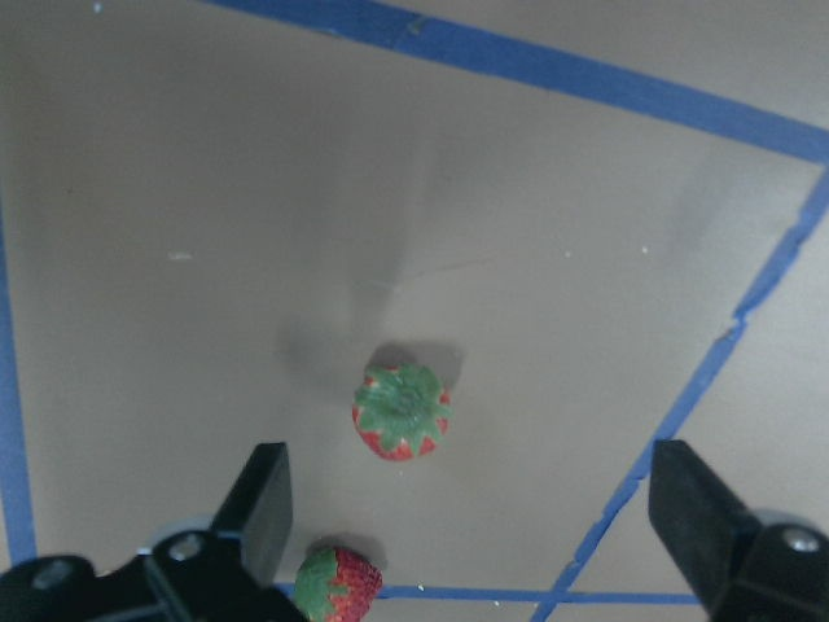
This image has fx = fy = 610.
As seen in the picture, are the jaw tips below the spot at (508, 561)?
No.
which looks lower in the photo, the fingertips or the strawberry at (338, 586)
The strawberry at (338, 586).
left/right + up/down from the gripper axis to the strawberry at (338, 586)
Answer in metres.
Left 0.047 m / down 0.086 m.
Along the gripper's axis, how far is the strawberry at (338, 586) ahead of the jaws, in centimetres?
~6.3 cm.
